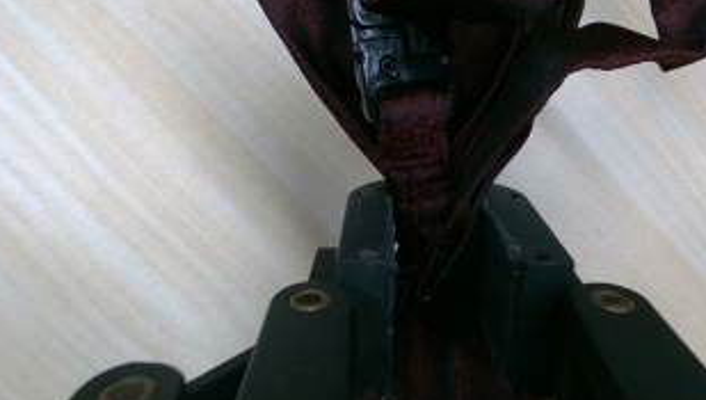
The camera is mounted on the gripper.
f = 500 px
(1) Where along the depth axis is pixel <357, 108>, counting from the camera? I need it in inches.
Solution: 3.9 in
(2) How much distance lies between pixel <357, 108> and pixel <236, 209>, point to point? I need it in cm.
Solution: 6.6 cm
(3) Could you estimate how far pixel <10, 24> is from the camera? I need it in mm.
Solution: 144 mm
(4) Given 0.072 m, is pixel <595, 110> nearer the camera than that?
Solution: No
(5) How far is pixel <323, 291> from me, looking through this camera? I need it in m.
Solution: 0.074 m
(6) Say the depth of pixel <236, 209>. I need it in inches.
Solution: 5.9 in
